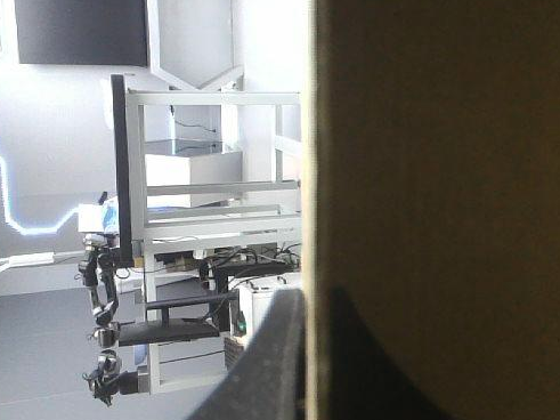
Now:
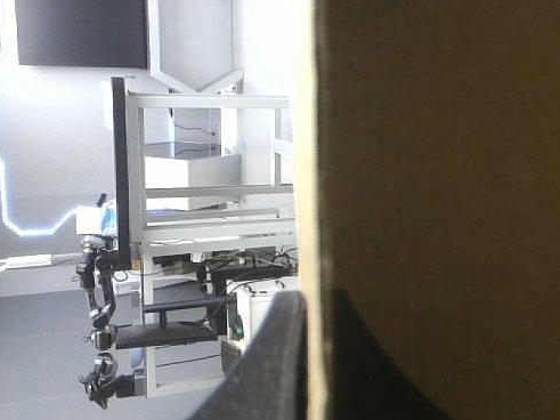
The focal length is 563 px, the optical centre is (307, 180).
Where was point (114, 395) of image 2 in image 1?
[118, 392]
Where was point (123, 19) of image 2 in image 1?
[123, 17]
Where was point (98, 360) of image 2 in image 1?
[102, 357]
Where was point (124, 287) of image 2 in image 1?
[127, 284]
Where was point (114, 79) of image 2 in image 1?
[114, 77]
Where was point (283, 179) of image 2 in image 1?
[284, 176]
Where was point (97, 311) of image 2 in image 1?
[100, 308]
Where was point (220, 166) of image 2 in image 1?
[221, 163]
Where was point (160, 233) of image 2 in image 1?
[161, 230]
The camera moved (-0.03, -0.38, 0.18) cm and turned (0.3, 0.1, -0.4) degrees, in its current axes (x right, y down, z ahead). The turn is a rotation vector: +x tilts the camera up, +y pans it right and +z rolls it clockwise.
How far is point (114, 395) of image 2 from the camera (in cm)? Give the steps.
Same point in image 1: (118, 392)
Lens distortion: small
With the camera's turn undone = (118, 392) rotated by (-0.3, -0.1, 0.4) degrees = (115, 394)
Disparity in x = 115 - 114 = 1 px, too small to triangulate
Estimated depth: about 273.5 cm
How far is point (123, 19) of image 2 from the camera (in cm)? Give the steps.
Same point in image 1: (123, 17)
Lens distortion: small
With the camera's turn undone = (123, 17) rotated by (-0.3, -0.1, 0.4) degrees = (123, 19)
Disparity in x = 123 - 123 = 0 px, too small to triangulate
Estimated depth: about 484.0 cm
